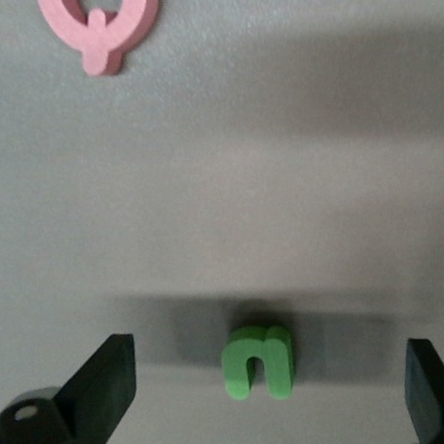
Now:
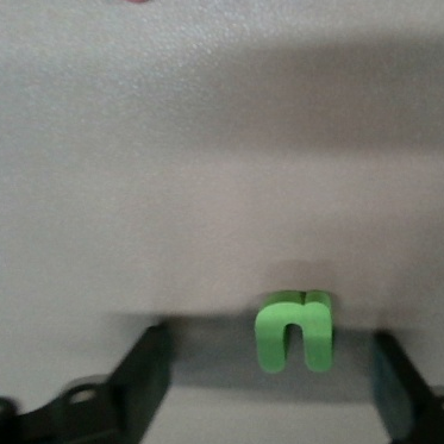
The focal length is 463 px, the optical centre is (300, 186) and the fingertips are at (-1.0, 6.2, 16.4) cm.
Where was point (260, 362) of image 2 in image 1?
[227, 389]
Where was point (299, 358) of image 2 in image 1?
[262, 387]
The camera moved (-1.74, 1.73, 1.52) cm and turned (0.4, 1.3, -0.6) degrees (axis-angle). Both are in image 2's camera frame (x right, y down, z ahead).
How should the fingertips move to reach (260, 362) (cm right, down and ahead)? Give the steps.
Match in image 1: (227, 389)
Lens distortion: small
Corrected for the turn = (227, 389) rotated by (-0.4, -1.3, 0.6) degrees = (214, 393)
Parallax in x = 214 − 260 = -46 px
Pixels from centre = 214 − 300 = -86 px
Depth = (focal length × move right − pixels from centre × move ahead) ÷ parallax = (463 × (-1.74) − (-86) × 1.52) ÷ (-46) = (-805.62 − (-130.72)) ÷ (-46) = -674.9 ÷ (-46) = 14.7 cm
Right of the camera = (x − centre x) × depth ÷ focal length = (260 − 300) × 14.7 ÷ 463 = -1.3 cm
Down from the camera = (y − centre y) × depth ÷ focal length = (362 − 186) × 14.7 ÷ 463 = 5.6 cm
Offset = (right, down, depth) − fingertips = (-1.3, 5.6, 14.7) − (-1.0, 6.2, 16.4) = (-0.3, -0.6, -1.7) cm
Between the fingers? yes
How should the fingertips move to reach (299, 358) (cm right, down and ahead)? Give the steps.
Match in image 1: (262, 387)
Lens distortion: small
Corrected for the turn = (262, 387) rotated by (-0.4, -1.3, 0.6) degrees = (249, 391)
Parallax in x = 249 − 299 = -50 px
Pixels from centre = 249 − 300 = -51 px
Depth = (focal length × move right − pixels from centre × move ahead) ÷ parallax = (463 × (-1.74) − (-51) × 1.52) ÷ (-50) = (-805.62 − (-77.52)) ÷ (-50) = -728.1 ÷ (-50) = 14.6 cm
Right of the camera = (x − centre x) × depth ÷ focal length = (299 − 300) × 14.6 ÷ 463 = 0.0 cm
Down from the camera = (y − centre y) × depth ÷ focal length = (358 − 186) × 14.6 ÷ 463 = 5.4 cm
Offset = (right, down, depth) − fingertips = (0.0, 5.4, 14.6) − (-1.0, 6.2, 16.4) = (1.0, -0.8, -1.8) cm
Between the fingers? yes
